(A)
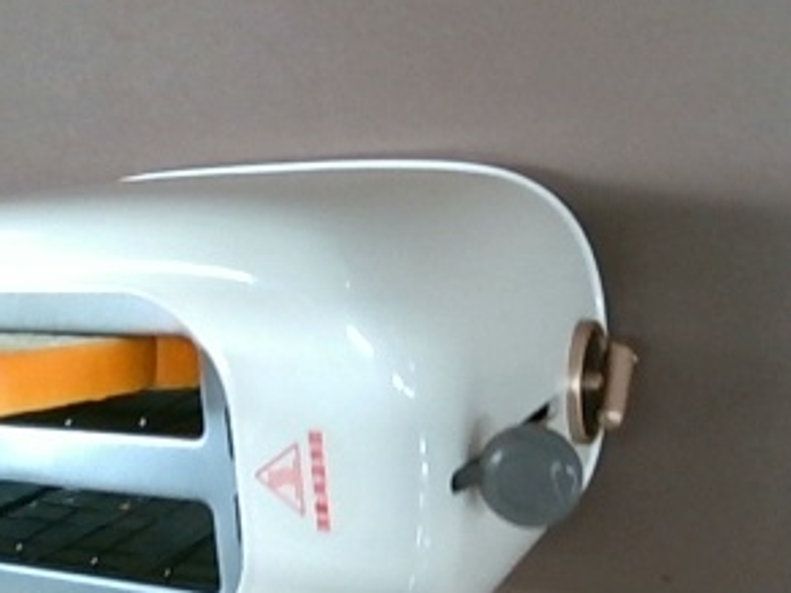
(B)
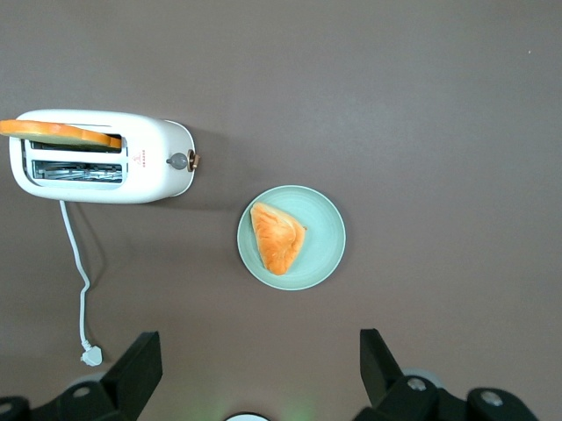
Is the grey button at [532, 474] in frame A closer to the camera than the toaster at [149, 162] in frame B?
yes
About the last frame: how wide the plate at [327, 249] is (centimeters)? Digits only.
20
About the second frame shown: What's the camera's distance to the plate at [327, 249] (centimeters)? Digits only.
64
